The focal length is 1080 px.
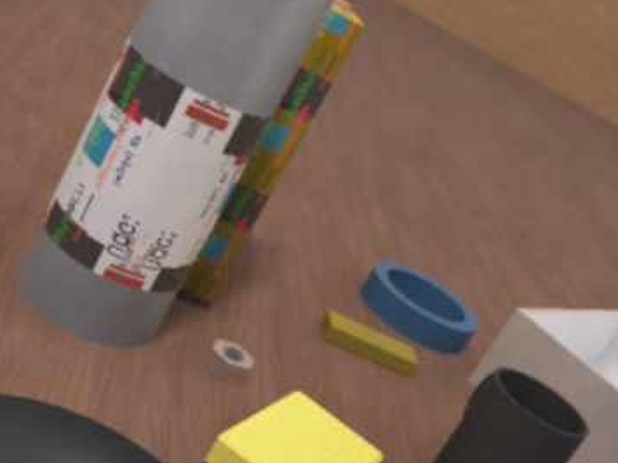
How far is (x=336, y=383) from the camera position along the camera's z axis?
71.9 cm

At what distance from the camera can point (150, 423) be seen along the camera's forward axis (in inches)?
21.99

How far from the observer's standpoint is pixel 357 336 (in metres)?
0.77

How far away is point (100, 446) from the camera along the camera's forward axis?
1.602 ft

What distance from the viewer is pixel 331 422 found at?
0.61 metres

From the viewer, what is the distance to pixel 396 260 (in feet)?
3.39

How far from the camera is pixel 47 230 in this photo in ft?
1.97
